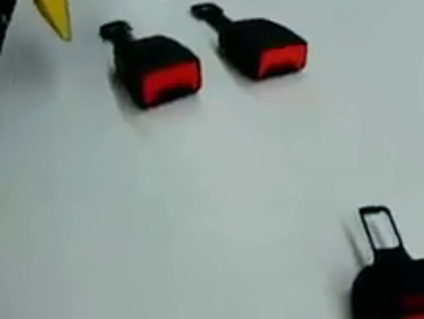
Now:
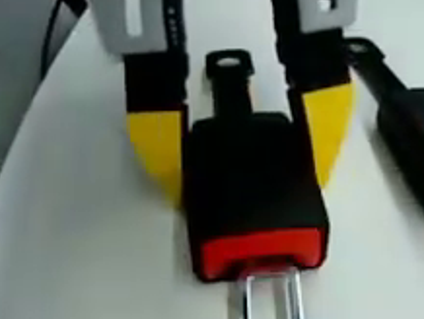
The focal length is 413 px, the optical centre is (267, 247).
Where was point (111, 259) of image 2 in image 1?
[83, 118]
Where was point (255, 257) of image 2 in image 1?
[165, 96]
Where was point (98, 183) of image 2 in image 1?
[65, 89]
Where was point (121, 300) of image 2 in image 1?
[92, 132]
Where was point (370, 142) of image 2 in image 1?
[222, 51]
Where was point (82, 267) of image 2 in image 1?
[65, 124]
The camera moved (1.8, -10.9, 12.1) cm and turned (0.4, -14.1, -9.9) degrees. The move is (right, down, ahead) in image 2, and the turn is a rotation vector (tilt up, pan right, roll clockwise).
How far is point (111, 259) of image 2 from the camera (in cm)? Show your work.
Same point in image 1: (83, 118)
Lens distortion: too large to triangulate
Depth ≈ 16.1 cm
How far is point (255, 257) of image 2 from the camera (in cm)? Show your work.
Same point in image 1: (165, 96)
Lens distortion: too large to triangulate
Depth ≈ 14.7 cm
